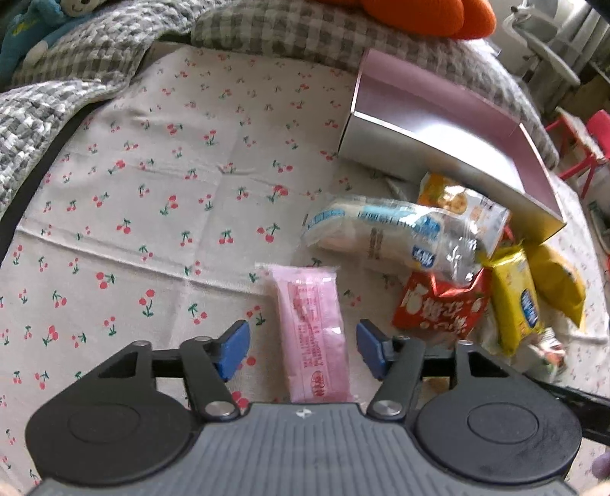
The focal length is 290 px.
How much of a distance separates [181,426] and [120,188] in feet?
0.717

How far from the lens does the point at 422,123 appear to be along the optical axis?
0.944 feet

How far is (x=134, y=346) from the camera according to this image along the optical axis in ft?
0.284

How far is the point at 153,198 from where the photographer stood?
0.201 meters

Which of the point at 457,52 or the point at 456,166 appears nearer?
the point at 456,166

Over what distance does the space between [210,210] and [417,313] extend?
164 millimetres

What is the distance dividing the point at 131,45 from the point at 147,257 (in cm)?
27.8

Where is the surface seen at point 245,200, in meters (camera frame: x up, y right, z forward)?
(0.046, -0.044, 0.213)

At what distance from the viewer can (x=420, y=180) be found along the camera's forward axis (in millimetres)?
228

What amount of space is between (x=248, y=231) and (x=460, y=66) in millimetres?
383

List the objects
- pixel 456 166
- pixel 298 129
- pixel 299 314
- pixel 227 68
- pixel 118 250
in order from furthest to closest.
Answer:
pixel 227 68 → pixel 298 129 → pixel 456 166 → pixel 118 250 → pixel 299 314

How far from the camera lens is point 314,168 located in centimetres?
23.6

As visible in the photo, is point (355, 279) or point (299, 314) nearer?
point (299, 314)

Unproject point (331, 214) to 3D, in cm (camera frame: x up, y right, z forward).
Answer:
(3.0, 2.0, 18.7)

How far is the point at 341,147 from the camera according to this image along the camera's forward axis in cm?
22.2

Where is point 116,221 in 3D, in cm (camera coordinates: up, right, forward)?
(3.0, -14.7, 18.8)

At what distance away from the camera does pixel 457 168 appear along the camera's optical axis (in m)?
0.201

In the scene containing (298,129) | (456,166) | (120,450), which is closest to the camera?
(120,450)

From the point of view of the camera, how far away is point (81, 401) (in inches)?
1.96

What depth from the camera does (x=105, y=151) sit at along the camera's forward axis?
0.211m

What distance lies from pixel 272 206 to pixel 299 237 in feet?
0.108

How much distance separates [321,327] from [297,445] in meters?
0.097
